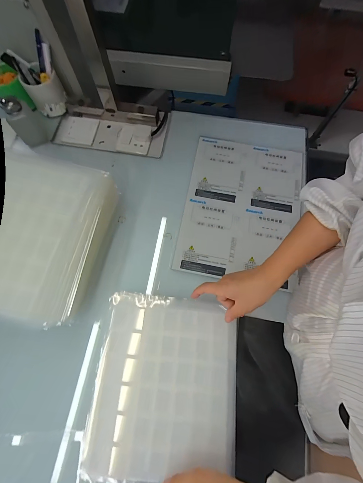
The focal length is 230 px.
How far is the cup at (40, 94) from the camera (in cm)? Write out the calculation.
Edge pixels: (30, 64), (62, 115)
True span ≈ 16.1 cm
Span in pixels = sqrt((62 - 30)^2 + (115 - 64)^2) = 60 px
Distance from the camera = focal length * true span / span in pixels = 230 * 16.1 / 60 = 61.7 cm
